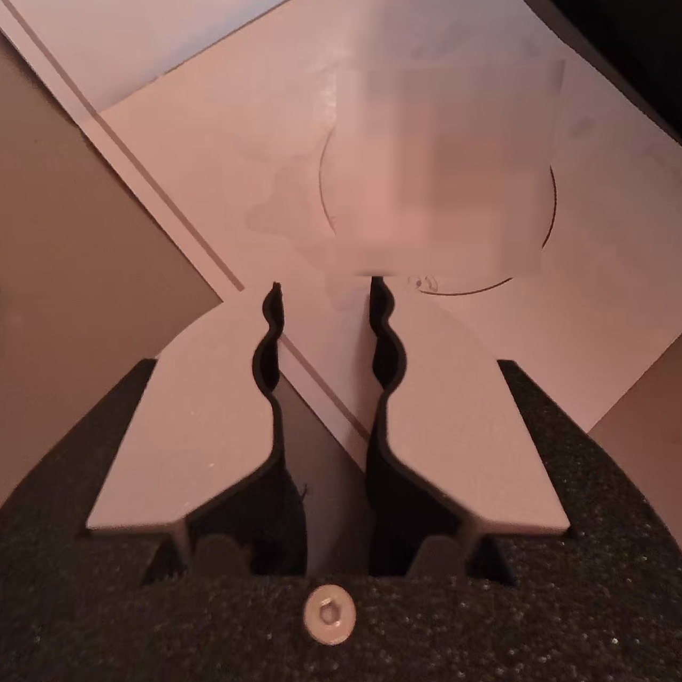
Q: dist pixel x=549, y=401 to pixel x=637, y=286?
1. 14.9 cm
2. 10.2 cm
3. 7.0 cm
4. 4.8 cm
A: 2
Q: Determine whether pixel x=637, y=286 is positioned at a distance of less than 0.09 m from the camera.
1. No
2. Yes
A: 1
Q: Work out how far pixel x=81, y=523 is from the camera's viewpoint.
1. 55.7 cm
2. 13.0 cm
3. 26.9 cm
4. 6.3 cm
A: 4
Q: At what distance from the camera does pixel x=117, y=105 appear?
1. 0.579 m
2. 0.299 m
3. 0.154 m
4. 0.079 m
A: 3
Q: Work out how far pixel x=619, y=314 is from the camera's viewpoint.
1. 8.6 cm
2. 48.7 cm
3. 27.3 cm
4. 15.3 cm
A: 4
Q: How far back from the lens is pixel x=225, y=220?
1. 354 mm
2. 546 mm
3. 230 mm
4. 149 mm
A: 4
